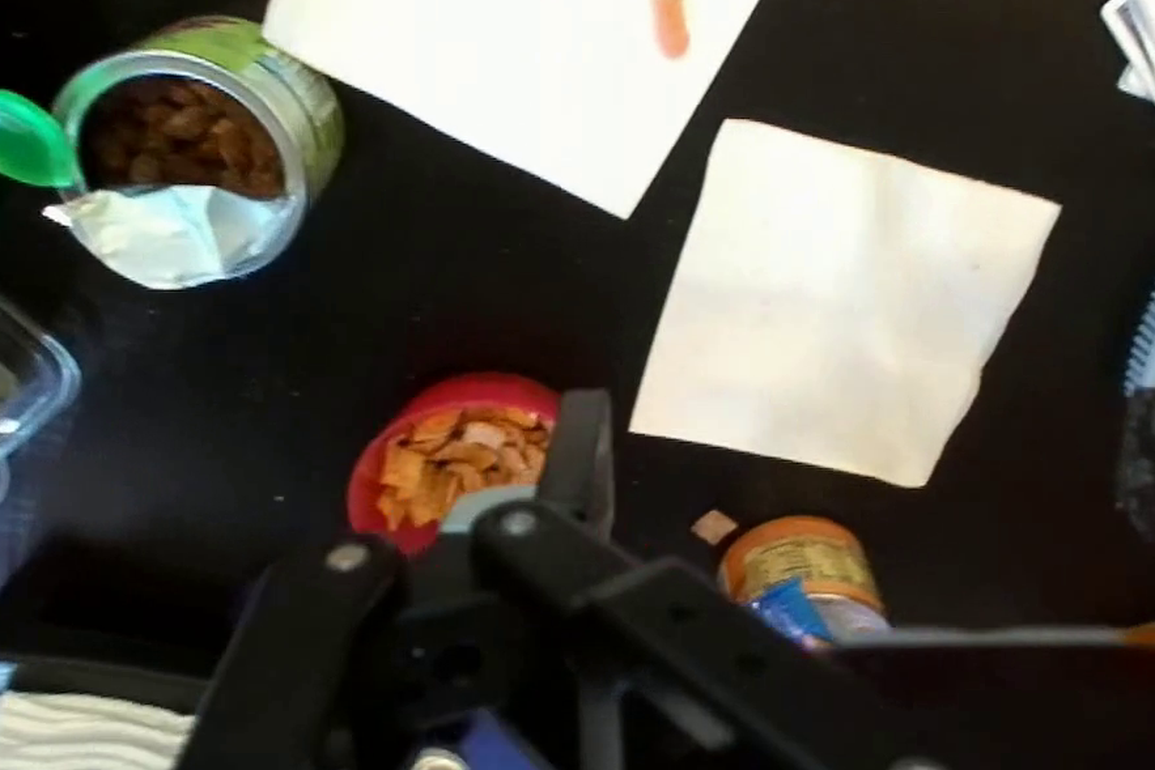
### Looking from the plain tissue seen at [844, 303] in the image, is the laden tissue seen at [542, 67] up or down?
up

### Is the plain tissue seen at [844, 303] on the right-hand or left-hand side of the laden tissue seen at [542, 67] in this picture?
right

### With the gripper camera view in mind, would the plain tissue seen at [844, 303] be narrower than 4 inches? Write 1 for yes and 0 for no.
0

